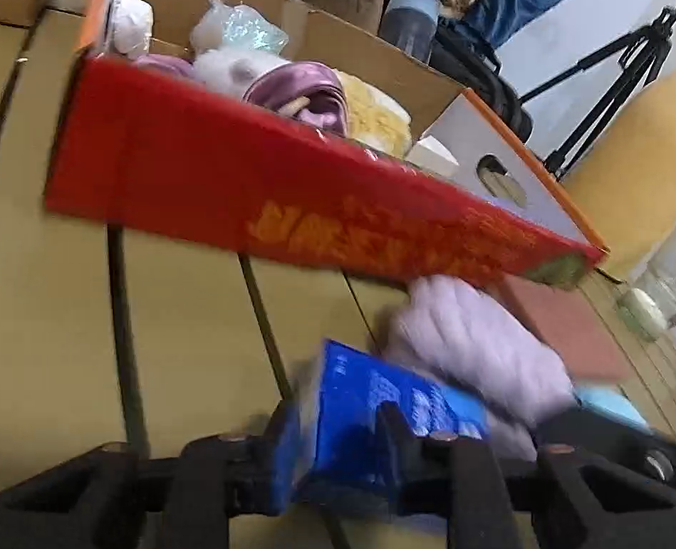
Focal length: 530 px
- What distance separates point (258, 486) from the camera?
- About 9.2 centimetres
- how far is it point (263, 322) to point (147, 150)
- About 8.4 centimetres
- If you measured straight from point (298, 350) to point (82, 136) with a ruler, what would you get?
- About 11.9 centimetres
